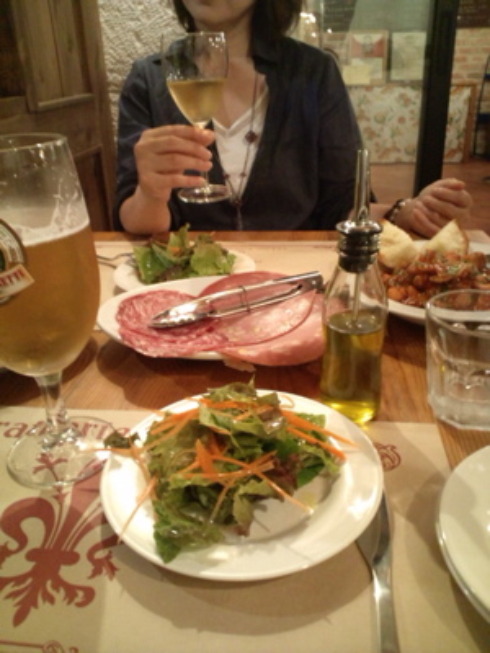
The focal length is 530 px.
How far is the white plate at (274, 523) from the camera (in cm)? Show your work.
Opposite edges: (99, 493), (383, 481)
True span ~ 18.0 cm
Apparent span = sqrt((383 - 99)**2 + (493 - 481)**2) = 284 px
Distance from the camera = focal length * true span / apparent span = 530 * 18.0 / 284 = 33.6 cm
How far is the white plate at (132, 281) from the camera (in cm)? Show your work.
Opposite edges: (113, 280), (251, 257)
True span ~ 17.9 cm
Apparent span = sqrt((251 - 113)**2 + (280 - 257)**2) = 140 px
Distance from the camera = focal length * true span / apparent span = 530 * 17.9 / 140 = 67.8 cm
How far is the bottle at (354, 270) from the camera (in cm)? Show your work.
Opposite edges: (361, 149), (351, 419)
True span ~ 19.0 cm
Apparent span = sqrt((361 - 351)**2 + (419 - 149)**2) = 270 px
Distance from the camera = focal length * true span / apparent span = 530 * 19.0 / 270 = 37.3 cm
